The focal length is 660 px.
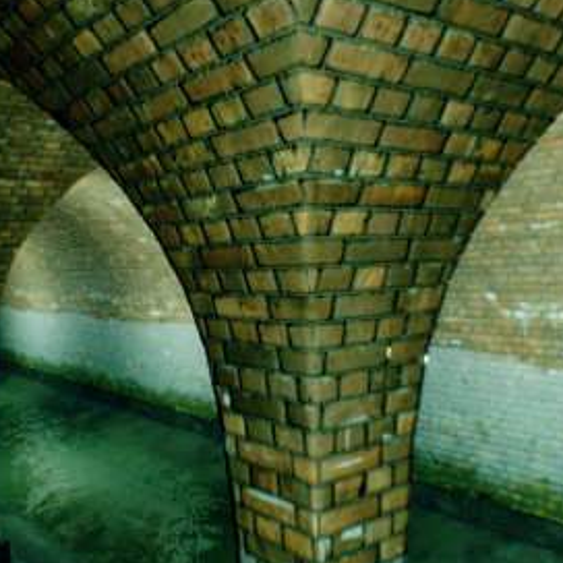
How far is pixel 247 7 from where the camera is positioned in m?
1.64

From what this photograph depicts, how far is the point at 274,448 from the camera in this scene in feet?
7.76

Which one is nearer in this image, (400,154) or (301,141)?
(301,141)

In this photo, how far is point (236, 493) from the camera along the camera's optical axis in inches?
101

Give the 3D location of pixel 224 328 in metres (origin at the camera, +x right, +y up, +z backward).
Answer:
(-0.22, -0.17, -2.45)

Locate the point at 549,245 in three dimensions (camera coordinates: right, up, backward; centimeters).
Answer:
(253, 34, -671)

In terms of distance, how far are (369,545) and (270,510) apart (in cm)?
37

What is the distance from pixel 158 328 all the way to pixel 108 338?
7.14ft

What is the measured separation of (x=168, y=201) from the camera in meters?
2.40

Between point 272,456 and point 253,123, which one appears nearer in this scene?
point 253,123

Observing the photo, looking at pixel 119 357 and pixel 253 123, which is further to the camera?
pixel 119 357

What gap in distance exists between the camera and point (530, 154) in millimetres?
6216

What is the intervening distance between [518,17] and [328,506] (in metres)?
1.64

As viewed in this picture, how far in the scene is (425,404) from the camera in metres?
8.09

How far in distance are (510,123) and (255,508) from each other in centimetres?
164

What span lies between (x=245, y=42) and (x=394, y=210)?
753 millimetres

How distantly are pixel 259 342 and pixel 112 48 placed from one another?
42.8 inches

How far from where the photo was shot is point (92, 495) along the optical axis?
967cm

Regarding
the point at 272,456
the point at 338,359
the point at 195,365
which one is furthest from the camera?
the point at 195,365

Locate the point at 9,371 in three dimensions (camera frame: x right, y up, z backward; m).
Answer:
(-8.08, -2.67, -18.71)

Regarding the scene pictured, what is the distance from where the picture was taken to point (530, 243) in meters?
6.83

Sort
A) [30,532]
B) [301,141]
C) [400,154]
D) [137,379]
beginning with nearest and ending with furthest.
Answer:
[301,141], [400,154], [30,532], [137,379]

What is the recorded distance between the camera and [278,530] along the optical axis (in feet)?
7.87
